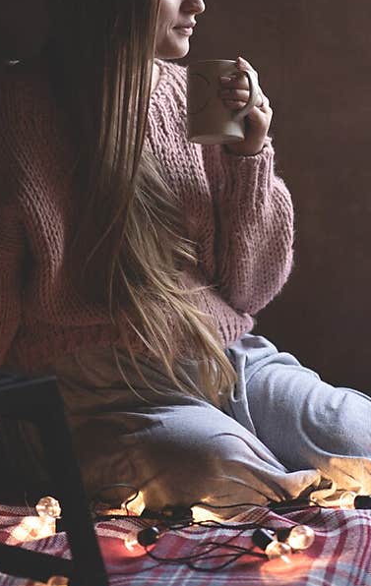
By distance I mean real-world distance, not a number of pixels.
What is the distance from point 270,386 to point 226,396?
6 cm

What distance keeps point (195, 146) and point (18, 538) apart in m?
0.65

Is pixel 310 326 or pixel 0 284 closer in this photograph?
pixel 0 284

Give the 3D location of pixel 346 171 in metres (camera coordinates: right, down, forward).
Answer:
(0.29, -0.22, 2.59)

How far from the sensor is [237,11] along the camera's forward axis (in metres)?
2.65

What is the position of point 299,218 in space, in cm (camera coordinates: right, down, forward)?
(21, -14, 265)

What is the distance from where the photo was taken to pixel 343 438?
6.31ft

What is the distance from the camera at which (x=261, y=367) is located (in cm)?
211

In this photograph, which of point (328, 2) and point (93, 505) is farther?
point (328, 2)

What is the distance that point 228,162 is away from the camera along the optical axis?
205 cm

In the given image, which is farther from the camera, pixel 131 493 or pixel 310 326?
pixel 310 326

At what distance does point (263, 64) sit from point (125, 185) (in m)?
0.81

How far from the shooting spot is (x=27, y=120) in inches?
75.8

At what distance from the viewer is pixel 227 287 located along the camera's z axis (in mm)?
2098

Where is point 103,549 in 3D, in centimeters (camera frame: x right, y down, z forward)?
(-10, 31, 173)

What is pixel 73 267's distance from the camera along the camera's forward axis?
195 cm

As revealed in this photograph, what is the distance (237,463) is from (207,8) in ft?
3.74

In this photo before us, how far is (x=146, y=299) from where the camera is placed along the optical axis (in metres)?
1.95

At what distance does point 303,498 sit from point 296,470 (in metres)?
0.09

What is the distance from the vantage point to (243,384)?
80.5 inches

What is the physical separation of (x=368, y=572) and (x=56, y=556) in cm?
36
